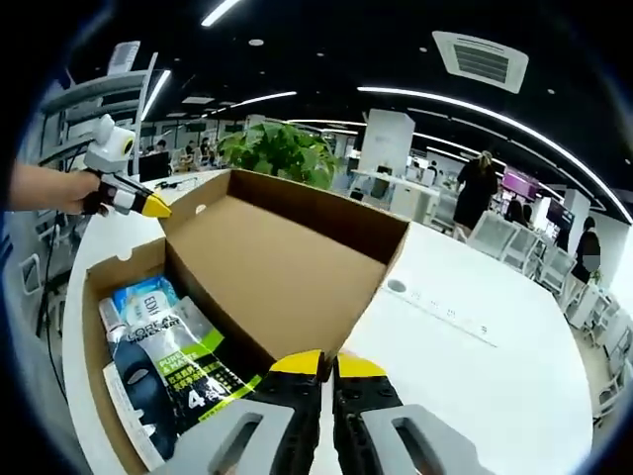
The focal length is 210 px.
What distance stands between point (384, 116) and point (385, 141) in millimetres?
714

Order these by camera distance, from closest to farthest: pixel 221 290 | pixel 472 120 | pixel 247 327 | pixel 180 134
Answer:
pixel 247 327
pixel 221 290
pixel 472 120
pixel 180 134

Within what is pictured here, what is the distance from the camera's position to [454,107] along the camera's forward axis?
3082 mm

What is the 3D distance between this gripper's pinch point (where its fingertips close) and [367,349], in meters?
0.16

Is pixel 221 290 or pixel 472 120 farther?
pixel 472 120

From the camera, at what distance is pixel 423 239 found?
2.307 ft

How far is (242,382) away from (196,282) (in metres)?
0.12

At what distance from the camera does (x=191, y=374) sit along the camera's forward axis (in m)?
0.12

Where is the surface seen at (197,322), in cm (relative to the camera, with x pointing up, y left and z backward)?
(-6.9, 13.0, -17.6)

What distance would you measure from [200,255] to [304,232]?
130 mm

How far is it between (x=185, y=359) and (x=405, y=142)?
576.6cm

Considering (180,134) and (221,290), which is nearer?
(221,290)

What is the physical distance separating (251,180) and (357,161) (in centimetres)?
559.5

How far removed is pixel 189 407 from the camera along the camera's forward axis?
0.321 ft

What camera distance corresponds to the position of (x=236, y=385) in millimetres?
132

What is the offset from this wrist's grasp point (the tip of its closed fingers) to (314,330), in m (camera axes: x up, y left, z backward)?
(-0.005, 0.021, -0.031)

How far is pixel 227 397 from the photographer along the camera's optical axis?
0.12m

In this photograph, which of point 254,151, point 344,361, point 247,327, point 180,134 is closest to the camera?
point 344,361

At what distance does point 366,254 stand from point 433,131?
6.52 metres

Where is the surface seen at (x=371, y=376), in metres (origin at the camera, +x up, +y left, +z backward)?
(-0.054, -0.020, -0.080)

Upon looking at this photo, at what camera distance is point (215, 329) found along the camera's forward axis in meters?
0.17

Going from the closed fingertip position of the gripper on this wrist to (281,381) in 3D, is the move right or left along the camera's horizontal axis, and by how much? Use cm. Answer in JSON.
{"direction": "left", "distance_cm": 3.0}

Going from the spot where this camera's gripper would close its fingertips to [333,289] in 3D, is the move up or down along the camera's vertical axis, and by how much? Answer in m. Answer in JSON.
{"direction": "up", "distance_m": 0.023}

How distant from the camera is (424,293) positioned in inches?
15.68

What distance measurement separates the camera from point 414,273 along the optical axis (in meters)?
0.47

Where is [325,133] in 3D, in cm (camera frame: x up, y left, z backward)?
(358.1, -0.1, -545.8)

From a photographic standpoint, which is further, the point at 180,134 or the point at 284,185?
the point at 180,134
